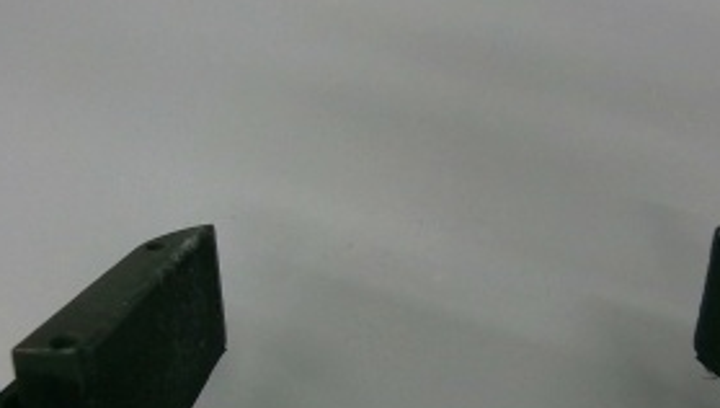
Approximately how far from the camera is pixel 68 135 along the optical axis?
0.139m

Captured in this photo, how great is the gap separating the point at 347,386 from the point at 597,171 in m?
0.072

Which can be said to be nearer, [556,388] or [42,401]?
[42,401]

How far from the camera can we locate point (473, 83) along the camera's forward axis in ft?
0.450

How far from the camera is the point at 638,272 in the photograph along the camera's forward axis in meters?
0.112

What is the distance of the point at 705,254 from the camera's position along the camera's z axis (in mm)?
113

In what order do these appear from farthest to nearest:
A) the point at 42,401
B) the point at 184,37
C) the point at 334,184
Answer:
the point at 184,37
the point at 334,184
the point at 42,401

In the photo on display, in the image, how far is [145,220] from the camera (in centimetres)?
12.7

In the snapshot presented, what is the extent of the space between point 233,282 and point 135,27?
7.9 cm

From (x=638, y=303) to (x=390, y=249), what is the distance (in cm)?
5.2

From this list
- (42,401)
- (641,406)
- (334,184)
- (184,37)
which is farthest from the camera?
(184,37)

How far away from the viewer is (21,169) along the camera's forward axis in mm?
135

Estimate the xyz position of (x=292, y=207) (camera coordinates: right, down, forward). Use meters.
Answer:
(-0.014, 0.001, 0.126)

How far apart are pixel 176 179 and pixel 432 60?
0.068m

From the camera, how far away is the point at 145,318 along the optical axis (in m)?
0.069

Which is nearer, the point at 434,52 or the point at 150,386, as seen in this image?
the point at 150,386

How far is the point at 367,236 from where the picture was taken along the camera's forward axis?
121mm

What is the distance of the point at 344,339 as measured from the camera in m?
0.111

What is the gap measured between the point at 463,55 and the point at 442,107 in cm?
1.7

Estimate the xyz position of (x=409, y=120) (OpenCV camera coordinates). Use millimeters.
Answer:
(12, -20, 134)

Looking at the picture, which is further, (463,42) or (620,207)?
(463,42)

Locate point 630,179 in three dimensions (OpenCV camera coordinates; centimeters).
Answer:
(6.1, -0.6, 12.2)

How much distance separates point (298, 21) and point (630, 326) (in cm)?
11.0
